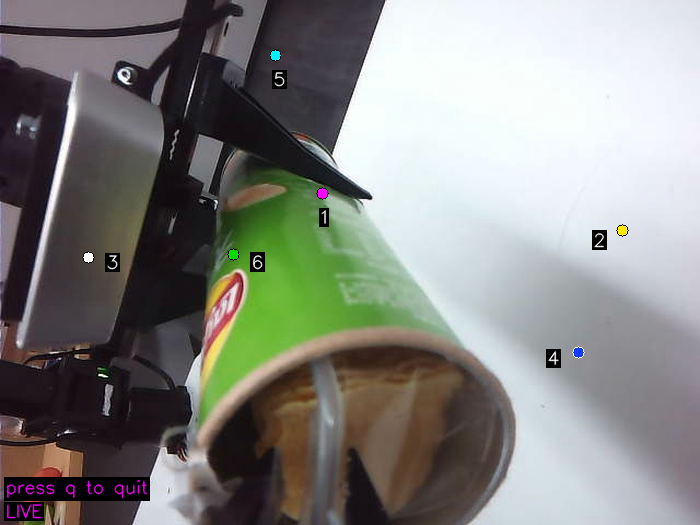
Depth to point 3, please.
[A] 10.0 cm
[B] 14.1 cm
[B]
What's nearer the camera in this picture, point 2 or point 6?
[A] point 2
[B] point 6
[B]
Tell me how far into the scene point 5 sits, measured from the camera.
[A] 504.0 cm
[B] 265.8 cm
[B]
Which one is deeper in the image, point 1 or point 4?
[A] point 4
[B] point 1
[A]
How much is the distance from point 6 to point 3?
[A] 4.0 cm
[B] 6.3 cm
[A]
